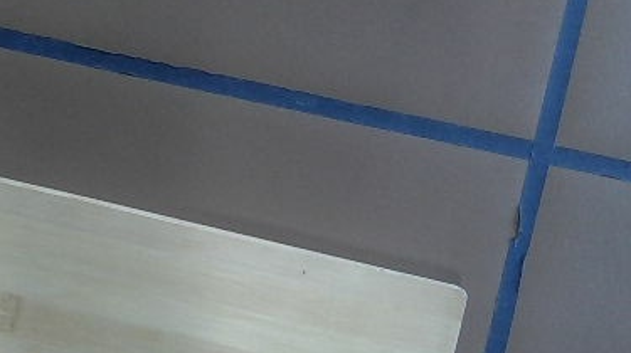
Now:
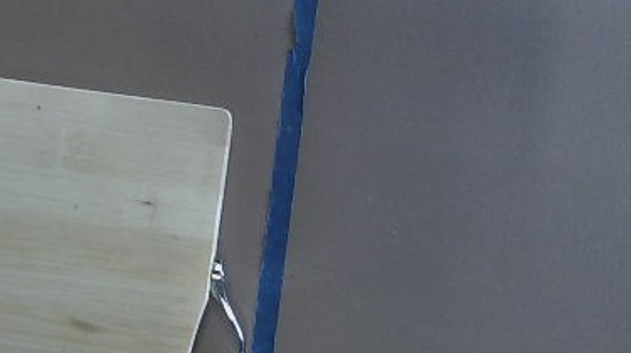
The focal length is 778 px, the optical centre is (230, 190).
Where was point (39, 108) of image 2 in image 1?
[302, 271]
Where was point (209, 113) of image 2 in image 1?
[450, 291]
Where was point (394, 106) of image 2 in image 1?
[596, 295]
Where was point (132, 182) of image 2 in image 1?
[375, 342]
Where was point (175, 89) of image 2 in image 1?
[413, 262]
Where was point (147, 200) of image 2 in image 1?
out of view
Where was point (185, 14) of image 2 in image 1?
[427, 199]
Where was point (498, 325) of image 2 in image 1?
out of view
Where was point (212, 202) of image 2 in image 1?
out of view
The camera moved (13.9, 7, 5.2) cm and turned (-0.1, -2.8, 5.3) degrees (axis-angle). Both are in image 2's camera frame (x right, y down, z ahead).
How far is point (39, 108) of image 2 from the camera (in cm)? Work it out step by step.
In image 1: (302, 271)
Lens distortion: small
Corrected for the turn = (302, 271) rotated by (0.1, 2.8, -5.3) degrees = (348, 261)
Shift in x = 348 − 39 = 309 px
Pixels from centre = 348 − 230 = 118 px
Depth = (focal length × move right − pixels from centre × move ahead) / shift = (778 × 13.9 − 118 × 5.2) / 309 = (10814.2 − 613.6) / 309 = 10200.6 / 309 = 33.0 cm
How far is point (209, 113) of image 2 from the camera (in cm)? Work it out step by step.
In image 1: (450, 291)
Lens distortion: small
Corrected for the turn = (450, 291) rotated by (0.1, 2.8, -5.3) degrees = (500, 268)
Shift in x = 500 − 209 = 291 px
Pixels from centre = 500 − 230 = 270 px
Depth = (focal length × move right − pixels from centre × move ahead) / shift = (778 × 13.9 − 270 × 5.2) / 291 = (10814.2 − 1404) / 291 = 9410.2 / 291 = 32.3 cm
